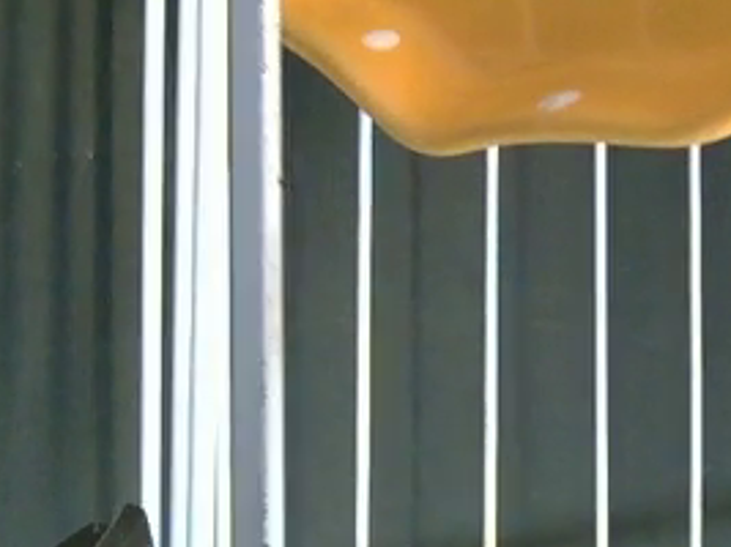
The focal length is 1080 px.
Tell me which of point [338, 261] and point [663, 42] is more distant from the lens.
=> point [338, 261]
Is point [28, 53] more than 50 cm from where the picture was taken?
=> No.
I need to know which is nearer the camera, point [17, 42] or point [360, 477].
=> point [17, 42]
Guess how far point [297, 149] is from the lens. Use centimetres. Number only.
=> 23.5
